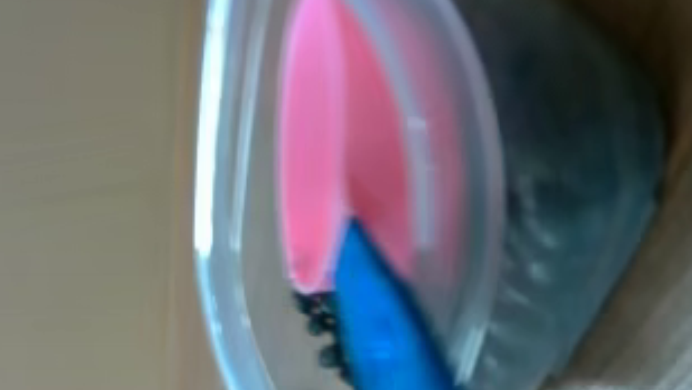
What is the distance between the camera and the surface at x=621, y=227? A rough figure will do. Write numbers in words.

One hundred fifty-six millimetres

How far does the surface at x=75, y=115 lie from the point of view of this shot? A rough figure will do. Write numbers in words.

Five hundred forty-four millimetres

The surface at x=153, y=117 further away than the surface at x=455, y=75? Answer yes or no.

Yes

Estimate depth: the surface at x=520, y=265. A rough figure will do. Write numbers in words.

One hundred forty-seven millimetres

